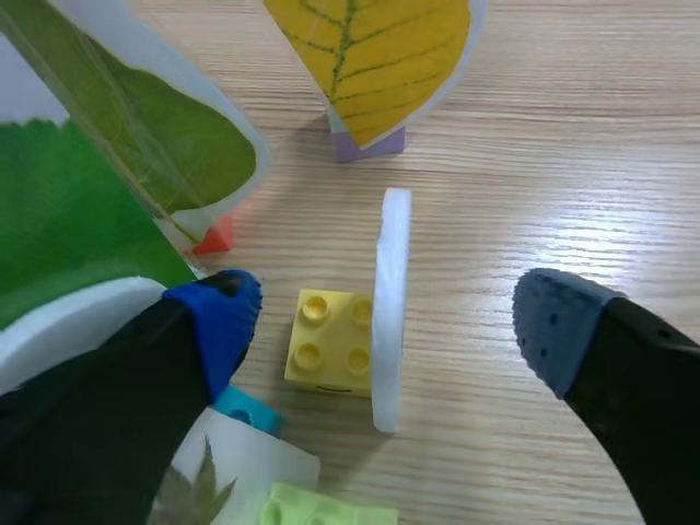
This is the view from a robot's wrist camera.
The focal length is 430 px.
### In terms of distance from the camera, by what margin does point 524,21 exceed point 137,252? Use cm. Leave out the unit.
13.3

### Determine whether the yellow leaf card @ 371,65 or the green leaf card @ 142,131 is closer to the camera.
green leaf card

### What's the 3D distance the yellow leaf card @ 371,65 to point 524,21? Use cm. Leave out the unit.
13.5

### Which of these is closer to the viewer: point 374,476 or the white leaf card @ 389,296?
white leaf card @ 389,296

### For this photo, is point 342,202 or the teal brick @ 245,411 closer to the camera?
teal brick @ 245,411

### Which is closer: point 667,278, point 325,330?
point 325,330

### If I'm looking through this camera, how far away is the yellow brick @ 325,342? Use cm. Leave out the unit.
14.0

